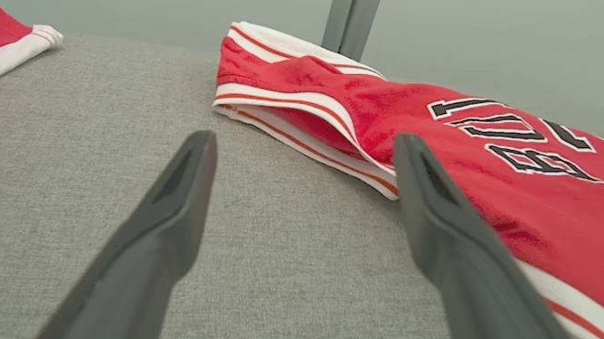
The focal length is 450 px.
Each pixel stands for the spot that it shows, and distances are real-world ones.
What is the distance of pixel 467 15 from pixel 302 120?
55.1cm

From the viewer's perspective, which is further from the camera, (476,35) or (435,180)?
(476,35)

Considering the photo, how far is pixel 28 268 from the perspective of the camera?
0.635 feet

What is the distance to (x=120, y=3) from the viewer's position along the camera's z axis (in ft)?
2.078

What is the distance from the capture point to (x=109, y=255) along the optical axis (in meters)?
0.071

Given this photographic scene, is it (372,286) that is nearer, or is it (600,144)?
(372,286)

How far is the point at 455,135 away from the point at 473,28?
1.780ft

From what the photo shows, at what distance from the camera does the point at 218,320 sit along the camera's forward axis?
0.645 ft

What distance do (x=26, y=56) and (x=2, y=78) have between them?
0.097ft

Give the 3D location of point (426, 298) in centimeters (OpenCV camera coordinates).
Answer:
(6.2, 6.4, 23.0)

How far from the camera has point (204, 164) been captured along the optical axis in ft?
0.309

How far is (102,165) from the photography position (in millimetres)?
248

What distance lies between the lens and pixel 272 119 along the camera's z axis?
1.000 feet

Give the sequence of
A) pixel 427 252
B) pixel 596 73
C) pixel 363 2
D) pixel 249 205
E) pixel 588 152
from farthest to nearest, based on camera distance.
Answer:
1. pixel 596 73
2. pixel 363 2
3. pixel 588 152
4. pixel 249 205
5. pixel 427 252

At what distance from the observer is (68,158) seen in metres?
0.247

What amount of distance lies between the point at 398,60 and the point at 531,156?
0.516m

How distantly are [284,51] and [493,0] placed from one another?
1.705ft

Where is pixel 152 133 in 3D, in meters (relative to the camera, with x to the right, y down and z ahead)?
(-0.096, -0.023, 0.279)

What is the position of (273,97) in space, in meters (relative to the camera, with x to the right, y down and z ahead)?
(-0.019, -0.049, 0.294)

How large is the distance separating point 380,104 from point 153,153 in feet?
0.490

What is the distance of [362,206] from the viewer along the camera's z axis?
26.9 centimetres

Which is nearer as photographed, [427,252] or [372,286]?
[427,252]

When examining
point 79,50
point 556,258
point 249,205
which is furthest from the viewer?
point 79,50
